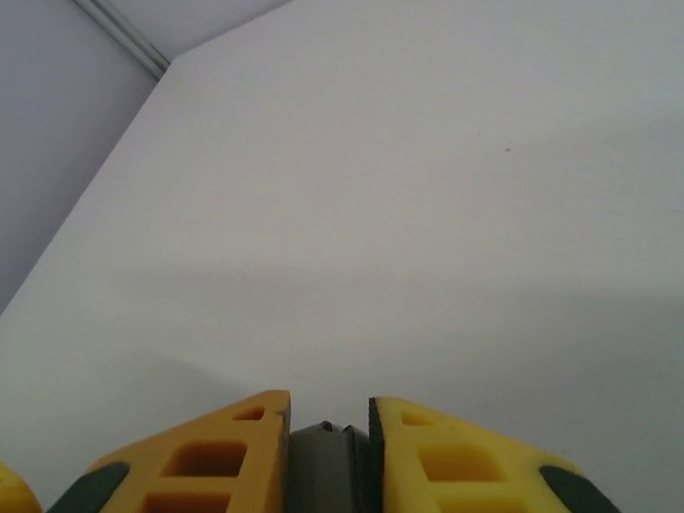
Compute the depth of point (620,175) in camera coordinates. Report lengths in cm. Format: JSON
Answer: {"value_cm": 19.7}
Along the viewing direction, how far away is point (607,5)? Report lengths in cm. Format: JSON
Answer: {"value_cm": 25.3}
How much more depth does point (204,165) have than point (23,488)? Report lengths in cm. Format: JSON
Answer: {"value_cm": 26.2}
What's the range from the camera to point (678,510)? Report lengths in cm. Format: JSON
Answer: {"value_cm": 13.4}
